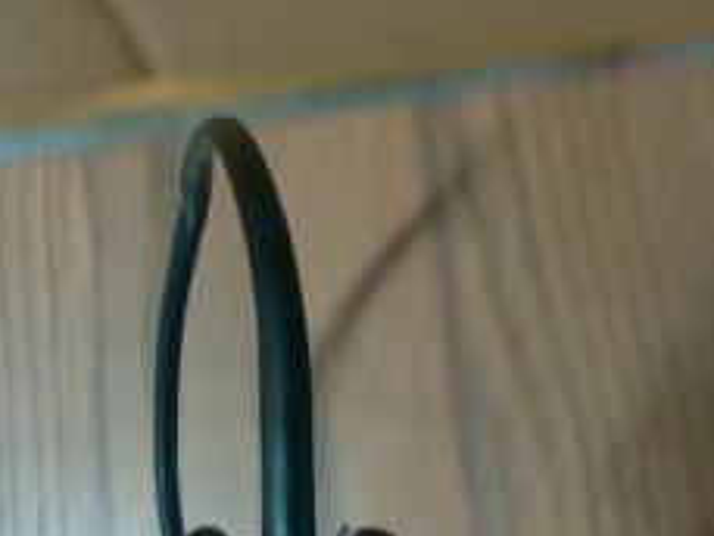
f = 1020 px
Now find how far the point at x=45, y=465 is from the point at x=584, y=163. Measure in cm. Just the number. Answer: 14.8
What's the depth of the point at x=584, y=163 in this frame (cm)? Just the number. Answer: 24.6
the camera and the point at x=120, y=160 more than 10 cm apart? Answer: Yes.
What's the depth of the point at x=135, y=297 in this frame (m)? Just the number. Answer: 0.247
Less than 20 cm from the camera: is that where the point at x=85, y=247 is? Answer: No.
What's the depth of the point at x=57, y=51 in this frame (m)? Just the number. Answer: 0.226
